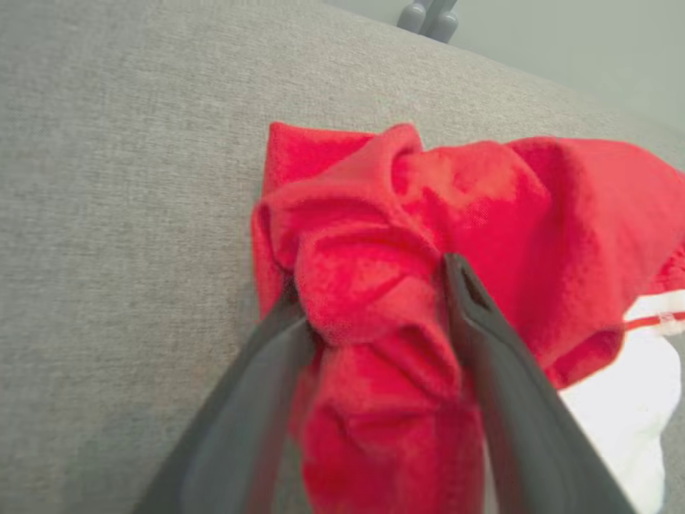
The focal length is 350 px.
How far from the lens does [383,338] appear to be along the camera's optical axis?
82 mm

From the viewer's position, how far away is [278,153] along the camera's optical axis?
12.7cm

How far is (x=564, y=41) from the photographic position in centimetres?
58.9

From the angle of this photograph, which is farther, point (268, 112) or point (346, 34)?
point (346, 34)

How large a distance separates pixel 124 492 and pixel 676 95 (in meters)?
1.147

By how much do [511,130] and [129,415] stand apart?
0.882ft

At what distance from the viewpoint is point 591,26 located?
0.559 metres

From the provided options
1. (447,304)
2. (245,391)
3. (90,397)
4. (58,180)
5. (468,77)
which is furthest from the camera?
(468,77)

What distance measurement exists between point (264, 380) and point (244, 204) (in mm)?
99

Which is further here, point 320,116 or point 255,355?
point 320,116

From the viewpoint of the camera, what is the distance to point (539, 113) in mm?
269

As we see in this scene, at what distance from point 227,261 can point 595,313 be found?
0.127 metres

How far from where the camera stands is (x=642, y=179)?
108mm

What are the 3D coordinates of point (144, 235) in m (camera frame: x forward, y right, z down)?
(0.137, -0.075, -0.008)

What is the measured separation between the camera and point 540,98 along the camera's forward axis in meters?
0.284

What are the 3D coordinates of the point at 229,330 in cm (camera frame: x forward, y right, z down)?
(13.3, -4.2, 2.7)

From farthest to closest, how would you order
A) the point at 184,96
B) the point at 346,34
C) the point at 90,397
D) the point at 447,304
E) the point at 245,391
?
the point at 346,34
the point at 184,96
the point at 90,397
the point at 447,304
the point at 245,391

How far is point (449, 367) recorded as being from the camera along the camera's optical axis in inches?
3.12

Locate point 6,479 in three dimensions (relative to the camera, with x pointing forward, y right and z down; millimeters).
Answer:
(103, -97, 64)

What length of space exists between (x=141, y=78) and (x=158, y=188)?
6.1 cm

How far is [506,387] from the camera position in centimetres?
6.5

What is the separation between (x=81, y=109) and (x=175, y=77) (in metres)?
0.043

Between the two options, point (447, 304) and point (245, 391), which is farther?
point (447, 304)
